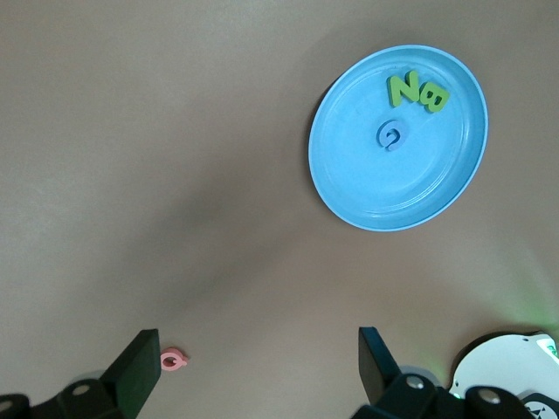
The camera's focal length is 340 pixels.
Were the red letter moved across to the gripper's other side, would it appear left of the gripper in the image?
A. yes
B. no
B

Someone sharing the camera's viewpoint is told to glance toward the red letter. With 12 o'clock straight ahead, should they glance nearer 9 o'clock or 3 o'clock?
A. 9 o'clock
B. 3 o'clock
A

For someone facing the lens head-on, which arm, left or right, would have to reach across their body to touch the blue plate located at [367, 188]?
A. right
B. left
A

